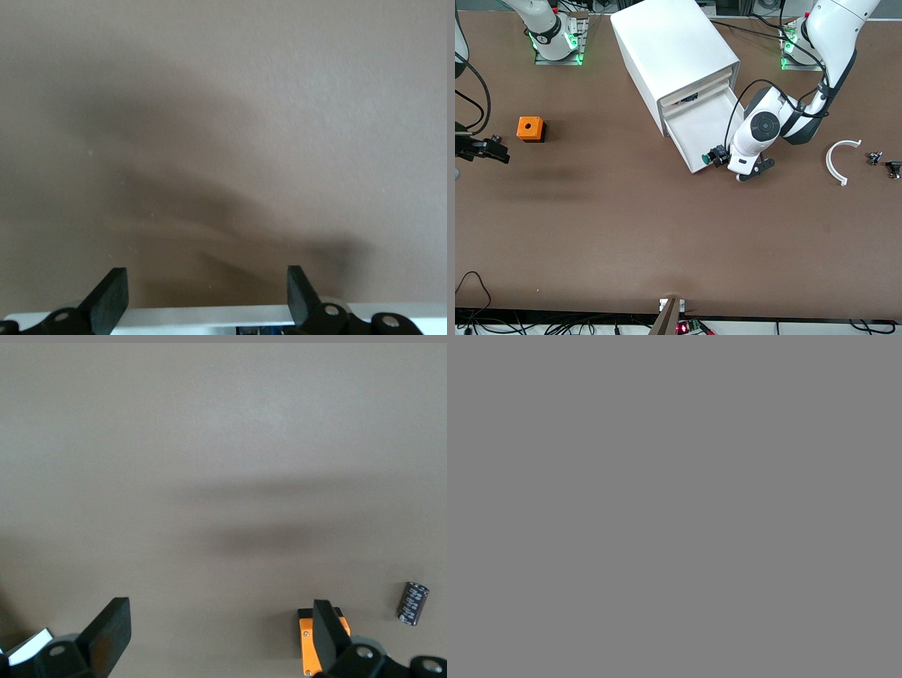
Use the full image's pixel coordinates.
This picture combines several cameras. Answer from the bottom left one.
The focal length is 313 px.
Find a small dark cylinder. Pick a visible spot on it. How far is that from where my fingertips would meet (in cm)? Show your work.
Where the fingertips would meet: pixel (224, 607), depth ≈ 16.4 cm
Small dark cylinder: pixel (414, 602), depth ≈ 48.4 cm
Forward = object depth − fingertip depth = 48.4 − 16.4 = 32.0 cm
Right of the fingertips ≈ 27.6 cm
Down from the fingertips ≈ 11.1 cm
Distance = √(forward² + right² + down²) = √(32.0² + 27.6² + 11.1²) = 43.7 cm
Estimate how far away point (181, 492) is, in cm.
50.8
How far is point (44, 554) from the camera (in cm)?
54.5
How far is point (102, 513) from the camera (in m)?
0.524
